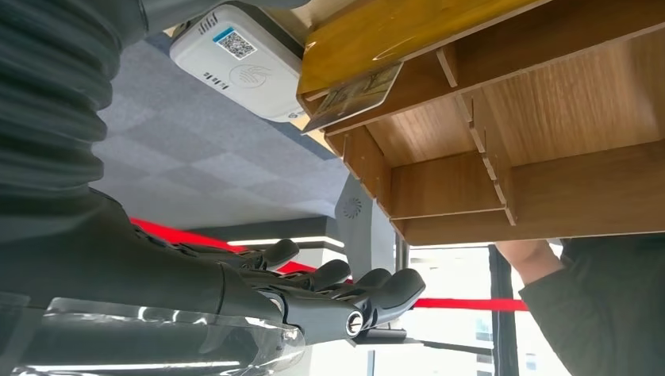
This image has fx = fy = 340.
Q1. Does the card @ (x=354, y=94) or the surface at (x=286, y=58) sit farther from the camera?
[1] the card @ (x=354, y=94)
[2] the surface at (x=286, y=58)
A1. 2

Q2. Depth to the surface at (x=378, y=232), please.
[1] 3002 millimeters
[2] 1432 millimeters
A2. 2

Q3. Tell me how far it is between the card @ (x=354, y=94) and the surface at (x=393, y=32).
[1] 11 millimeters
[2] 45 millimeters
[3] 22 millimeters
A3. 2

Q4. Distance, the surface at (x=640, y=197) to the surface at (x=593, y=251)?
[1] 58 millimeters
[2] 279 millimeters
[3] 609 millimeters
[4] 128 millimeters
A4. 3

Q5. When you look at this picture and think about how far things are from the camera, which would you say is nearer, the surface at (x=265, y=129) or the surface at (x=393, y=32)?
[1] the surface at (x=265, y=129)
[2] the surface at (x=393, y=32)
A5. 2

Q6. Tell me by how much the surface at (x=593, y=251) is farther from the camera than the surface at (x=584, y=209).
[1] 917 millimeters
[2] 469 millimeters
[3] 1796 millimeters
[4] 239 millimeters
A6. 2

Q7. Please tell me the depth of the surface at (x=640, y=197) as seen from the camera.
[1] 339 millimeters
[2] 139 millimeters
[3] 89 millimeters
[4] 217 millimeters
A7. 4

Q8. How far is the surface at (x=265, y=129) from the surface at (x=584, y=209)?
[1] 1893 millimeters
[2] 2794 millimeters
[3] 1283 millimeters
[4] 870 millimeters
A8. 1

